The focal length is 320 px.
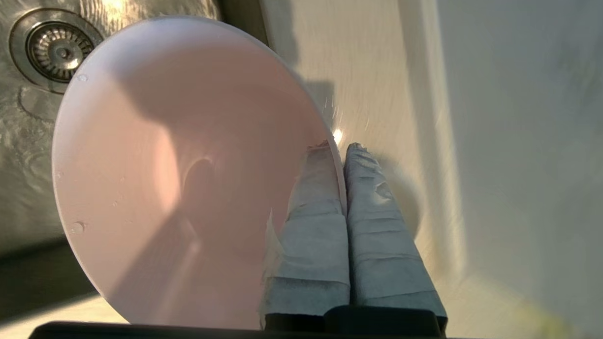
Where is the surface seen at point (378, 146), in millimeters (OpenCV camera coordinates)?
(98, -29, 403)

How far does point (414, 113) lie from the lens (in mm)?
407

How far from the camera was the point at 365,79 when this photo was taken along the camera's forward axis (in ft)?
1.286

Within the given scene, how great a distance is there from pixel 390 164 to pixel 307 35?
0.188m

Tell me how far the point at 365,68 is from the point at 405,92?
0.062 metres

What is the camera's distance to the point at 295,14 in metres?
0.363

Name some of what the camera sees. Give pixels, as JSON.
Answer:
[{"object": "pale pink bowl", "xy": [163, 166]}]

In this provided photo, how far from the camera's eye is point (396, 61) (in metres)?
0.398

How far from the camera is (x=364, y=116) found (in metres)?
0.395

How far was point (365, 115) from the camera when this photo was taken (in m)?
0.396

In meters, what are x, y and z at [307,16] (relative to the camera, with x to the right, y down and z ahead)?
(0.007, -0.176, 0.367)

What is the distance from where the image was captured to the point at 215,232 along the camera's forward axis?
0.189 m

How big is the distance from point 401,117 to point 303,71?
0.466 feet

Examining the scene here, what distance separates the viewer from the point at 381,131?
0.403m
